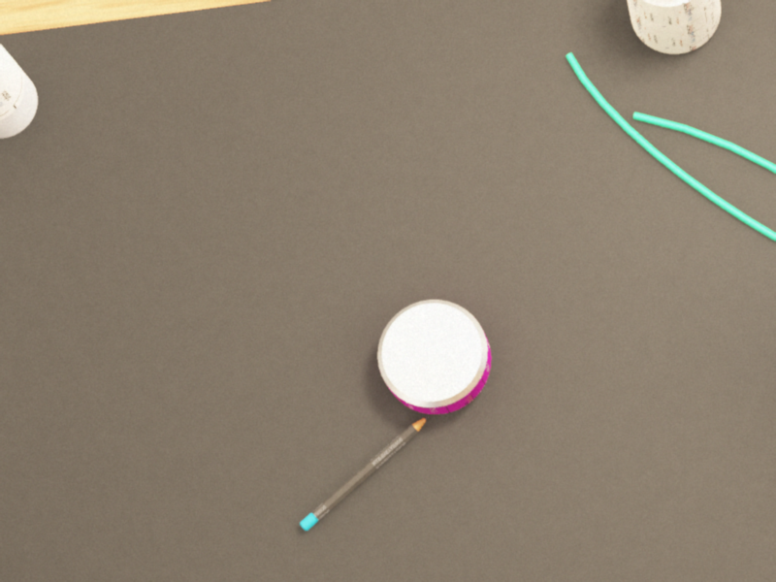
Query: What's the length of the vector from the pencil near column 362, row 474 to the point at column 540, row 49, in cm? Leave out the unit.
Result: 37
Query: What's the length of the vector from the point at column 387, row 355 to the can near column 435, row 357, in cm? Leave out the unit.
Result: 4
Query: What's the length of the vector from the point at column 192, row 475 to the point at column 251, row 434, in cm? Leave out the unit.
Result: 6
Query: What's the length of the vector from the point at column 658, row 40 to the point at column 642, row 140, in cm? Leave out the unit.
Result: 8
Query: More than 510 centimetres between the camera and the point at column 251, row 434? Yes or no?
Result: no
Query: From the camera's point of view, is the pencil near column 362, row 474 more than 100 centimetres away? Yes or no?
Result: yes
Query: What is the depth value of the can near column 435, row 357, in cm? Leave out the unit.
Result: 225
